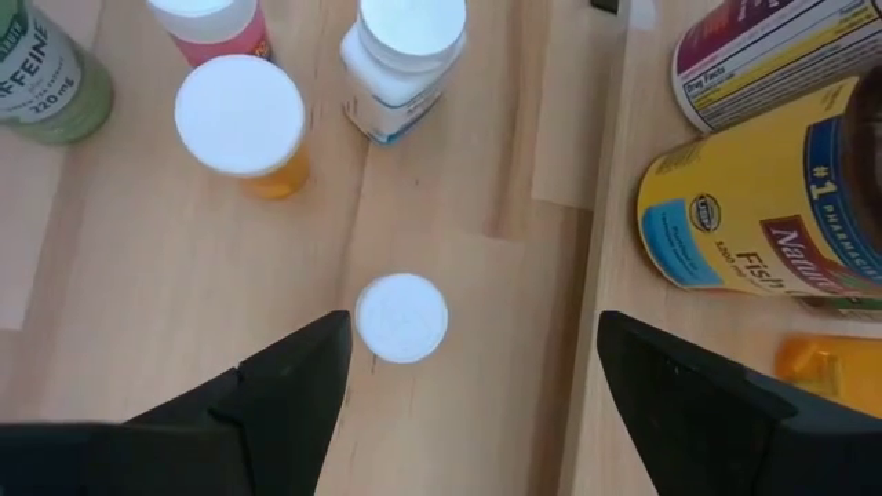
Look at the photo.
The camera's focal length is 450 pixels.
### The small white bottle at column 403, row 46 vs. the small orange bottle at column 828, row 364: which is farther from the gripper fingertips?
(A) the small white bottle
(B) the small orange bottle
B

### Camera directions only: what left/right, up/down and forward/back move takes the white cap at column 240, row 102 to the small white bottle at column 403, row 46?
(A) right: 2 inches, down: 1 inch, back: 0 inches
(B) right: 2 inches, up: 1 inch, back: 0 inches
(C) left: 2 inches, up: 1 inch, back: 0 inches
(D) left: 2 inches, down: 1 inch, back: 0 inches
B

